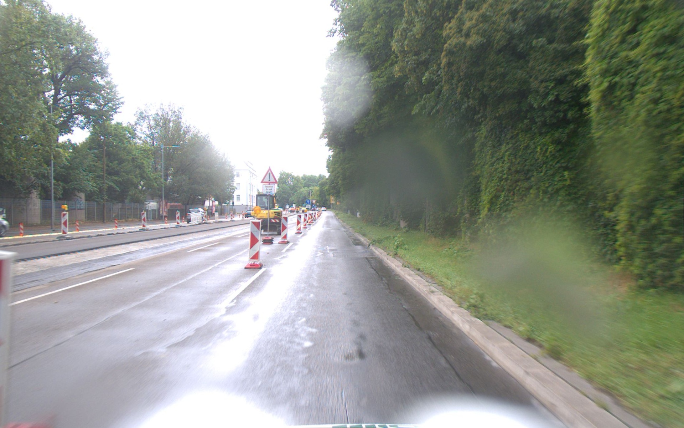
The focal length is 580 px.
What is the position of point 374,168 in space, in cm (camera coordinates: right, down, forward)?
(265, -393, 5725)

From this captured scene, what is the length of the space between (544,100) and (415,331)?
24.9ft

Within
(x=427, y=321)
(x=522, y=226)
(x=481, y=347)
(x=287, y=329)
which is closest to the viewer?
(x=481, y=347)

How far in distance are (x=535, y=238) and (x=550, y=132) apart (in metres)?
2.54

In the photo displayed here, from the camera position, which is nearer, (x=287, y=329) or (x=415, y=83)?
(x=287, y=329)

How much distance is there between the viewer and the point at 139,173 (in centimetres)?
7519

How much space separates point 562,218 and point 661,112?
5990 mm

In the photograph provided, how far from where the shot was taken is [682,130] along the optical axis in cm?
773

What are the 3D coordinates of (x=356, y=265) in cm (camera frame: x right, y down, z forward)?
(25, 152, 1662)

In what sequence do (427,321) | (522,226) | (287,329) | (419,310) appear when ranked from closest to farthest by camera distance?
(287,329) < (427,321) < (419,310) < (522,226)

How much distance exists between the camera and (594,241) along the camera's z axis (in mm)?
13263

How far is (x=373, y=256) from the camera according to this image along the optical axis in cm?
1942

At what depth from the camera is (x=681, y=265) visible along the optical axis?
7.75 metres

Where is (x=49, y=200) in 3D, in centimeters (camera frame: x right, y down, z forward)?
(-3117, -102, 6010)

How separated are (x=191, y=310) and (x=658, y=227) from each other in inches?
275

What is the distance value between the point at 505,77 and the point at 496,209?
3440 millimetres

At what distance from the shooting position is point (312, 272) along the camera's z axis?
1464 centimetres

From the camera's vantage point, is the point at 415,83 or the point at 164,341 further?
the point at 415,83

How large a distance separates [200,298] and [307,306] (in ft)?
7.00

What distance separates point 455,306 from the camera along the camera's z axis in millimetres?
8644

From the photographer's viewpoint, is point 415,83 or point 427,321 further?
point 415,83

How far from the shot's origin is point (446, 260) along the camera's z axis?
46.6ft

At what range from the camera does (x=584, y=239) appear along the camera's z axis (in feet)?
43.9
